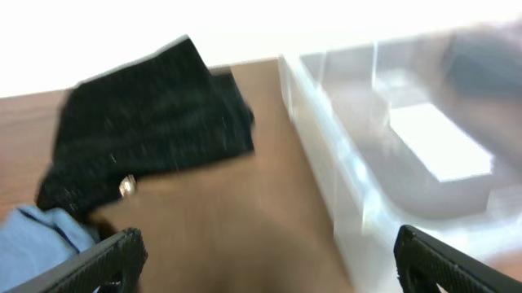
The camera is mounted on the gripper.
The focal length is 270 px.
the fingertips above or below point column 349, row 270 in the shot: Above.
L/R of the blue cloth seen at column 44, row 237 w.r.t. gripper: Left.
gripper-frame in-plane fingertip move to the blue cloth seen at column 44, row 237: Left 170 mm and down 81 mm.
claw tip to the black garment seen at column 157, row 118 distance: 299 mm.
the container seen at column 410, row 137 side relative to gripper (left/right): Right.
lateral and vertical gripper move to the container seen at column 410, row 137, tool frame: Right 205 mm and down 76 mm.
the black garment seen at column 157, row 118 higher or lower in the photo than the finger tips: Higher.
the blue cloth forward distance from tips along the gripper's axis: 81 mm.
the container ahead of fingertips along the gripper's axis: 263 mm.
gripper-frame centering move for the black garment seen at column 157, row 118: Left 140 mm and down 48 mm.
